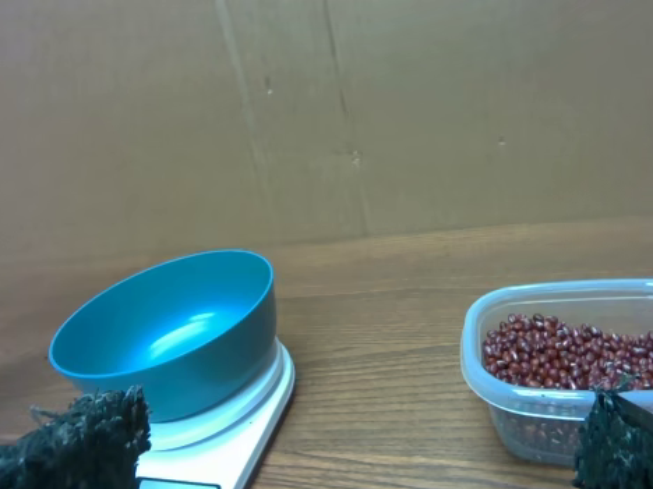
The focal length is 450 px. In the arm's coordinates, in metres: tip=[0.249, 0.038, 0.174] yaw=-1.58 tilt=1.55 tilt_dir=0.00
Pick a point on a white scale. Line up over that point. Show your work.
White scale: pixel (198, 464)
Spot straight below the gripper: below the image
Offset right in the image: about -0.147 m
Offset up in the image: about 0.138 m
Image right, in the arm's axes = (cos(yaw), sin(yaw)) = (cos(-1.58), sin(-1.58)) = (-0.009, -1.000)
Image up, in the arm's axes = (-sin(yaw), cos(yaw)) = (1.000, -0.009)
Move = offset right * image right + offset up * image up = -0.147 * (-0.009, -1.000) + 0.138 * (1.000, -0.009) = (0.139, 0.146) m
Goal = tip + move = (0.249, 0.038) + (0.139, 0.146) = (0.388, 0.184) m
Length of the move = sqrt(0.139^2 + 0.146^2) = 0.202 m
Lined up before the move (within 0.02 m)? 0.202 >= 0.02, so no
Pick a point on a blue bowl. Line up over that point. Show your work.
Blue bowl: pixel (170, 335)
Spot straight below the gripper: below the image
Offset right in the image: about -0.213 m
Offset up in the image: about 0.265 m
Image right, in the arm's axes = (cos(yaw), sin(yaw)) = (cos(-1.58), sin(-1.58)) = (-0.009, -1.000)
Image up, in the arm's axes = (-sin(yaw), cos(yaw)) = (1.000, -0.009)
Move = offset right * image right + offset up * image up = -0.213 * (-0.009, -1.000) + 0.265 * (1.000, -0.009) = (0.267, 0.211) m
Goal = tip + move = (0.249, 0.038) + (0.267, 0.211) = (0.516, 0.249) m
Length of the move = sqrt(0.267^2 + 0.211^2) = 0.340 m
Lined up before the move (within 0.02 m)? 0.340 >= 0.02, so no
